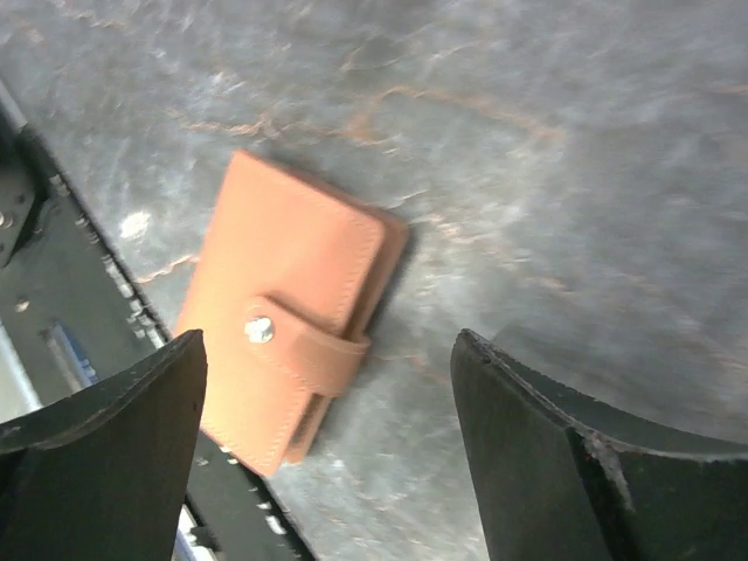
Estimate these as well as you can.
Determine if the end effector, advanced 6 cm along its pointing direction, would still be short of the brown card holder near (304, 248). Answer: no
